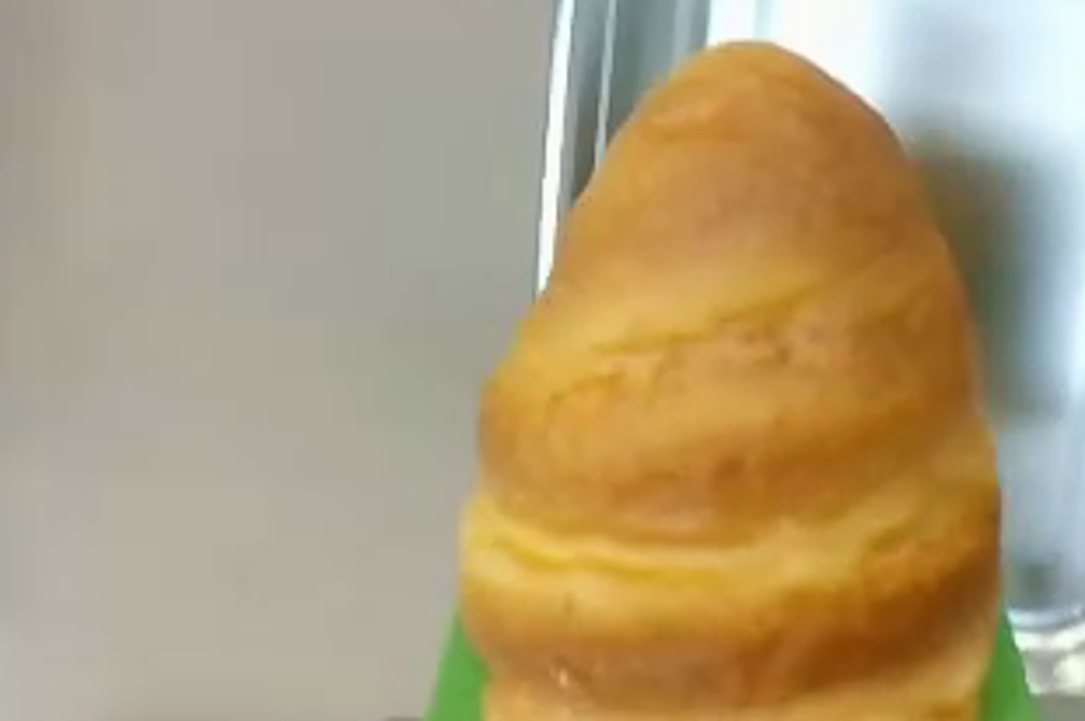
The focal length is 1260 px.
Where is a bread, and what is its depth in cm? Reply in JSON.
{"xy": [726, 533], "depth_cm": 10.1}
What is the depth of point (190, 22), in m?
0.288
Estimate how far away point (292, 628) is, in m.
0.313
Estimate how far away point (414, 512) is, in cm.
29.8
